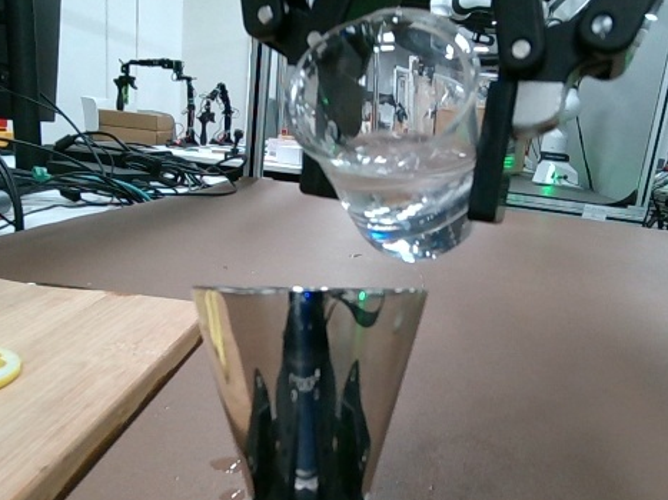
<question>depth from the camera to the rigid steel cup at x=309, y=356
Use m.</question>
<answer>0.099</answer>
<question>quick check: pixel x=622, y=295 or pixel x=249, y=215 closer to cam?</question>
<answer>pixel x=622, y=295</answer>
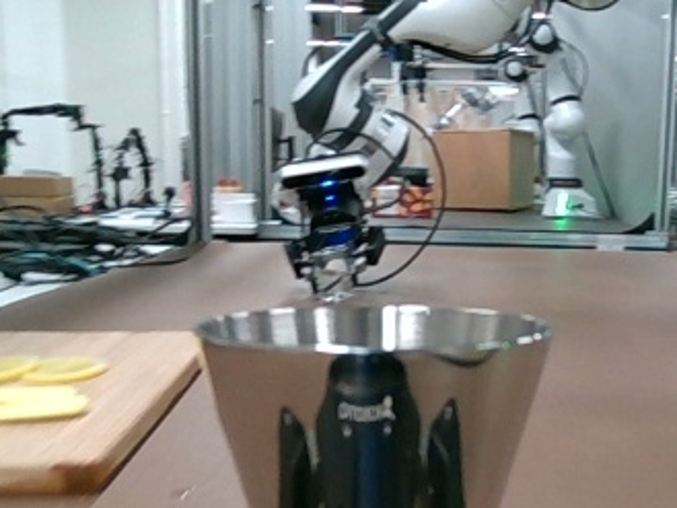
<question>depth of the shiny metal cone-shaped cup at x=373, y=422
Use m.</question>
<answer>0.099</answer>
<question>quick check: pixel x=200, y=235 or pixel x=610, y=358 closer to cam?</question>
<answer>pixel x=610, y=358</answer>
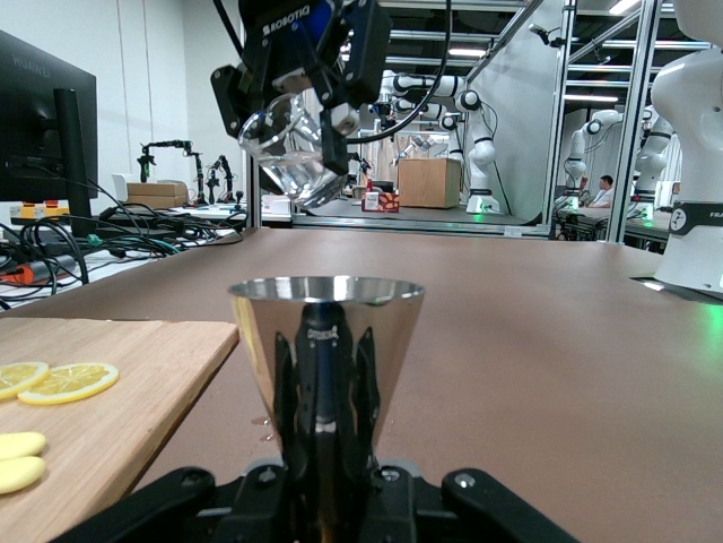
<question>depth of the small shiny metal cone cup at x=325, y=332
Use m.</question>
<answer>0.099</answer>
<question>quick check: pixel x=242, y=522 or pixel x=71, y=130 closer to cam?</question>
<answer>pixel x=242, y=522</answer>
